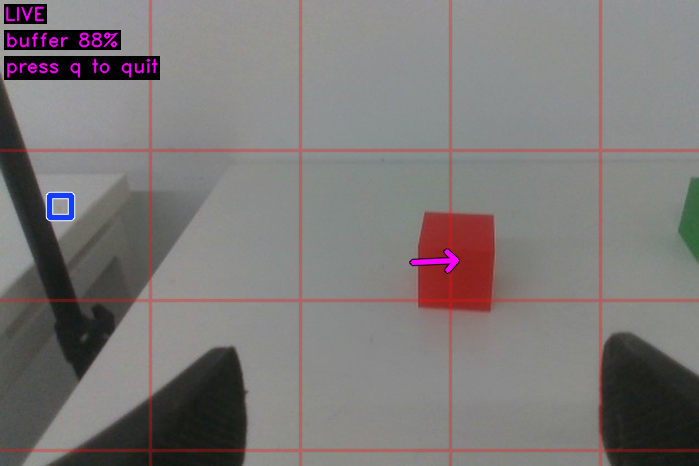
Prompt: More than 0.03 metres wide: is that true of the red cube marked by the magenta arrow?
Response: yes

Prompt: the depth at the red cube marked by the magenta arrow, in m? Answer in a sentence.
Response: I'd estimate 0.402 metres.

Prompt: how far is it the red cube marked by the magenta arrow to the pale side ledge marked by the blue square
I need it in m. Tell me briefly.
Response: approx 0.415 metres

